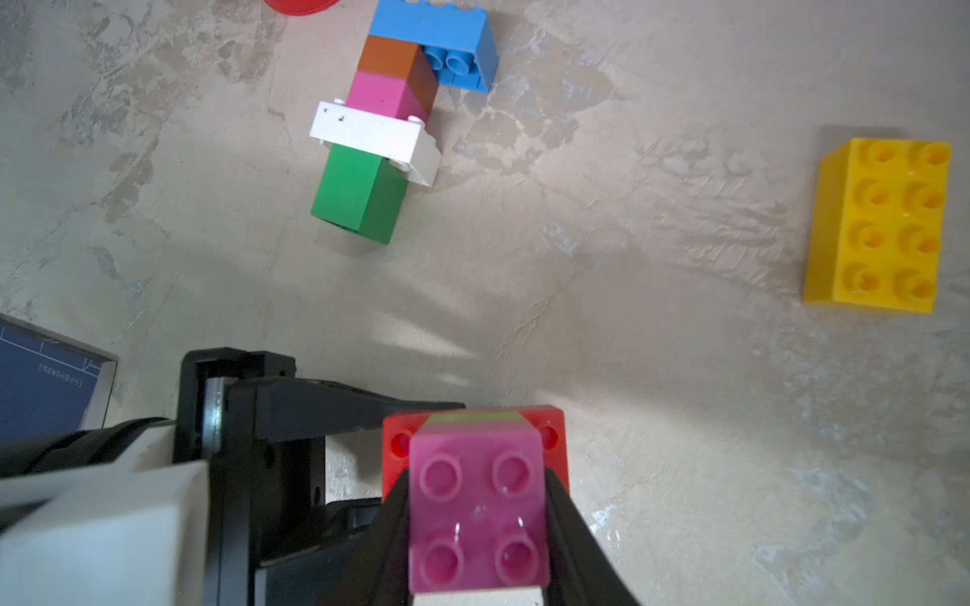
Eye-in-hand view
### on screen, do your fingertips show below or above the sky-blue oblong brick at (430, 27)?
Below.

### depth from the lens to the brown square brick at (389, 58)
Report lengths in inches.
Around 7.1 in.

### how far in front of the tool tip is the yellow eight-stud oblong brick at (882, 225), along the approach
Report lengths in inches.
Around 2.9 in.

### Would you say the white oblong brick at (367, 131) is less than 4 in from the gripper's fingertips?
No.

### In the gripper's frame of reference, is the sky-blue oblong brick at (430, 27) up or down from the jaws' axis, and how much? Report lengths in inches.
Up by 5.0 in.

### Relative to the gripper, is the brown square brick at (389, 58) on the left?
Yes.

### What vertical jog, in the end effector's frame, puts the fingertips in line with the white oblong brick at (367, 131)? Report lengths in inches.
Up by 3.2 in.

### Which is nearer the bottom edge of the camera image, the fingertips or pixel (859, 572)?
Pixel (859, 572).

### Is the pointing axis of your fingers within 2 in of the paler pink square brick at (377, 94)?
No.

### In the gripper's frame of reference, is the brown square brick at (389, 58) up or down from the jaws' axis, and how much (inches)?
Up by 4.5 in.

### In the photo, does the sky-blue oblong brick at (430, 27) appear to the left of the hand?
Yes.

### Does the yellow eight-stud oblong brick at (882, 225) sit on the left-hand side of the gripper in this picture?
No.

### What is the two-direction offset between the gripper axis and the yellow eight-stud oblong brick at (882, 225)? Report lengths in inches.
Right by 6.3 in, then up by 2.0 in.

